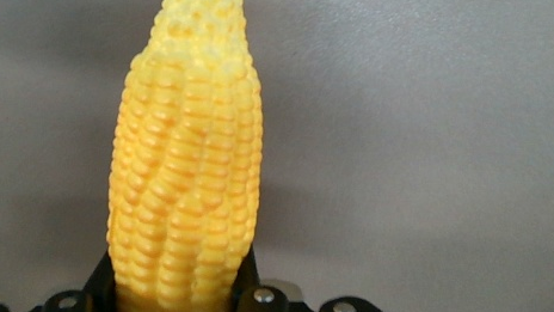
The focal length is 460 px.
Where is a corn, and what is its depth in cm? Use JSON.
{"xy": [183, 195], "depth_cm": 11.5}
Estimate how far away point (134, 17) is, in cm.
17.9
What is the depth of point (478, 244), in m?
0.18
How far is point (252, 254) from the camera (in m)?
0.14
